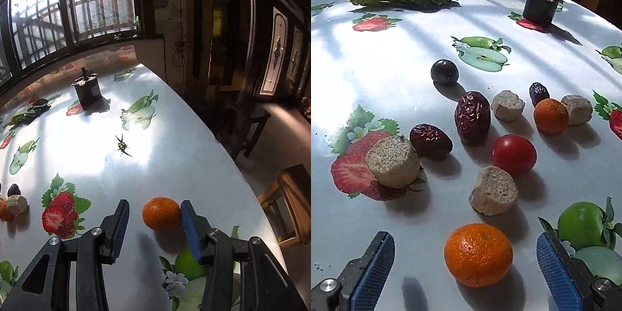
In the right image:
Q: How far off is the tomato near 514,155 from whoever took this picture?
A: 0.161m
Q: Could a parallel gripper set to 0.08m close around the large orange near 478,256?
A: yes
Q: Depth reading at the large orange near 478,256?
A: 0.114m
